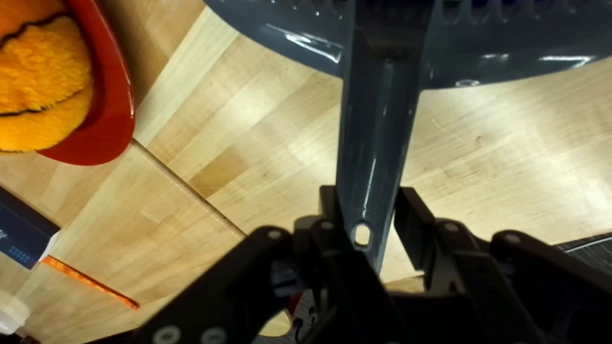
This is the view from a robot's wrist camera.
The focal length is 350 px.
Of the dark book at pixel (23, 230) and the red plate at pixel (125, 119), the one farther from the camera is the dark book.
The estimated depth of the orange stick at pixel (90, 282) from the camera is 67 cm.
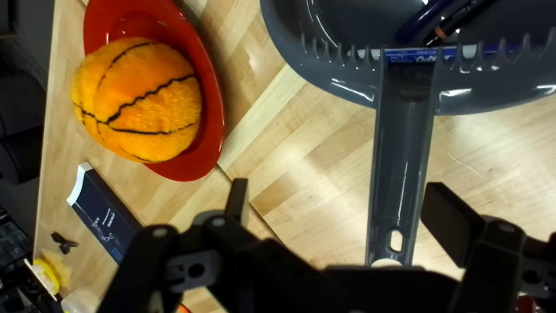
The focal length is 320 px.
Of the red plate at pixel (212, 125) and the orange plush ball at pixel (143, 108), the one farther from the camera is the red plate.
The estimated depth of the blue marker at pixel (408, 56) from the camera is 17 cm.
